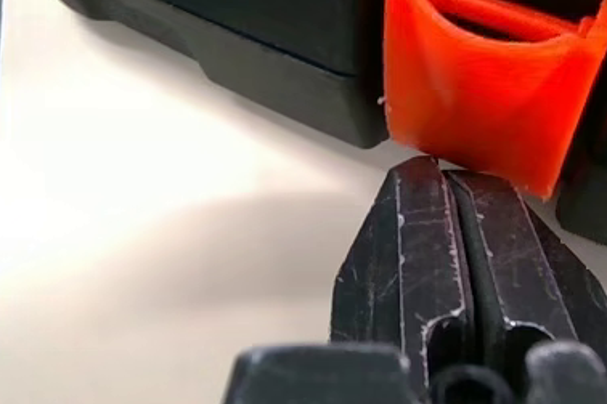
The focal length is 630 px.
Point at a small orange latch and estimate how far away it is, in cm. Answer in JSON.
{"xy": [495, 80], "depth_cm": 7.3}
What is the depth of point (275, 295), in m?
0.11
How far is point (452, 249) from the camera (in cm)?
6.8
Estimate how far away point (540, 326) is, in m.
0.06
